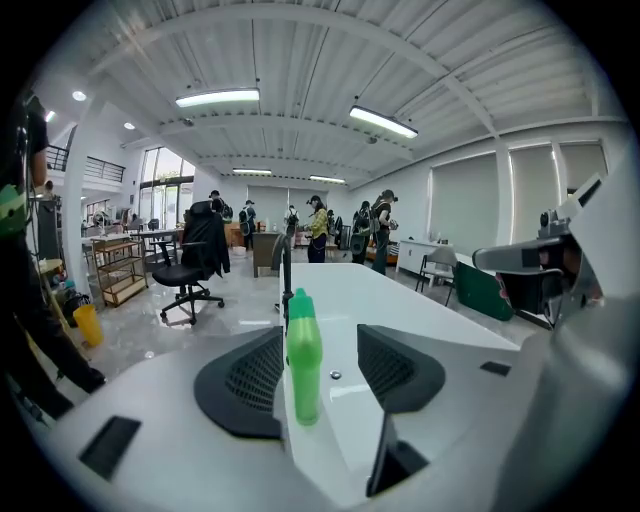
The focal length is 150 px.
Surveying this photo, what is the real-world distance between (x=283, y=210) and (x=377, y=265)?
372.9cm

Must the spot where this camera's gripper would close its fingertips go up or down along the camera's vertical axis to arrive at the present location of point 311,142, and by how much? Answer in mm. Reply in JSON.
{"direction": "up", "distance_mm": 2617}

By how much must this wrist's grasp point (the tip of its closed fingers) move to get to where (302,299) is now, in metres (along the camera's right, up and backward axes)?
(-0.028, 0.002, -0.056)

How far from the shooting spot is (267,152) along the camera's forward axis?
3.45 meters

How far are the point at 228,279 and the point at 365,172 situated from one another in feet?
15.47

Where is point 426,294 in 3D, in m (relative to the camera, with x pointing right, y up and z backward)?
(1.675, -0.630, -2.037)

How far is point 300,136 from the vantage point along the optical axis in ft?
8.96

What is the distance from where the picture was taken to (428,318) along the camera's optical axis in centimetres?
61.4

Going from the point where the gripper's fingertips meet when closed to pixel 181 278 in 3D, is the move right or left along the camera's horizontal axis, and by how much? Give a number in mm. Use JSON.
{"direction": "left", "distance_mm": 1154}

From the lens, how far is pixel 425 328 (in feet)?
2.02

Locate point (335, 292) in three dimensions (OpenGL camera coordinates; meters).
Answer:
(0.125, -0.303, -1.174)

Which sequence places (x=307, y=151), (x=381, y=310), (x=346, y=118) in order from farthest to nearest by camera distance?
1. (x=307, y=151)
2. (x=346, y=118)
3. (x=381, y=310)

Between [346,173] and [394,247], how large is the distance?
8.788 feet

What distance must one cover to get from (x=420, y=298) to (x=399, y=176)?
4.08m

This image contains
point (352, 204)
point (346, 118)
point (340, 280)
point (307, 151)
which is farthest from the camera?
point (352, 204)

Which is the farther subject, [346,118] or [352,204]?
[352,204]

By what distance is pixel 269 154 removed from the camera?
11.705 ft

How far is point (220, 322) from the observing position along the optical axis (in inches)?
45.30

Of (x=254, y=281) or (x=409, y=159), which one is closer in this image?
(x=254, y=281)

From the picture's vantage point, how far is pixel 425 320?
628 mm

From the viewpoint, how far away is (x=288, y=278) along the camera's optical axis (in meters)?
0.56

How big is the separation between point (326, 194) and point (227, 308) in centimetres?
455.1

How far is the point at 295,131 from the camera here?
2555mm

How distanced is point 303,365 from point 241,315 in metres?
1.46

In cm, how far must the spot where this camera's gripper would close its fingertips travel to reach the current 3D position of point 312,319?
5.2

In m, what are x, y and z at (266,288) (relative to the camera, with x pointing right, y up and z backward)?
(-0.734, -0.470, -1.984)

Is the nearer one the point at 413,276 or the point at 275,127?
the point at 275,127
